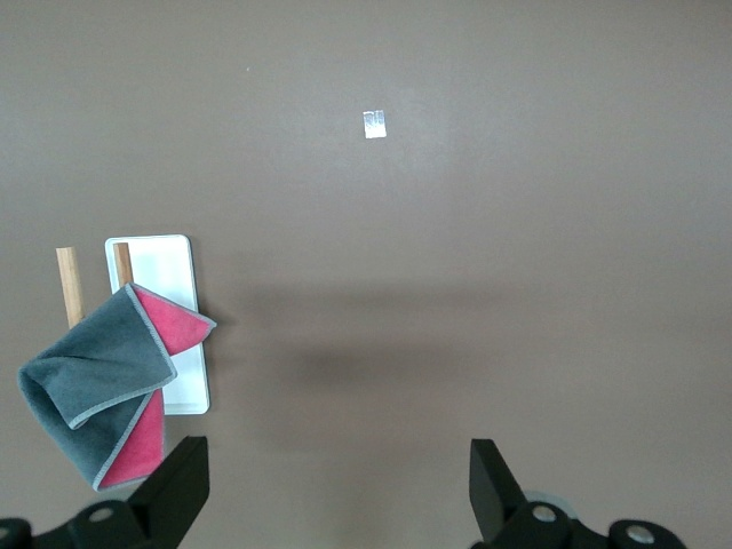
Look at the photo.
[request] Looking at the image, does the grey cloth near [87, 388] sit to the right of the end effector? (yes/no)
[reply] no
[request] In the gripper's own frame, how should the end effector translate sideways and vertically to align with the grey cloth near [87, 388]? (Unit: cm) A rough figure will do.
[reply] 26 cm left; 6 cm down
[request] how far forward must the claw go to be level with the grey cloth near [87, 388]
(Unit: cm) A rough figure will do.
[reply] approximately 25 cm
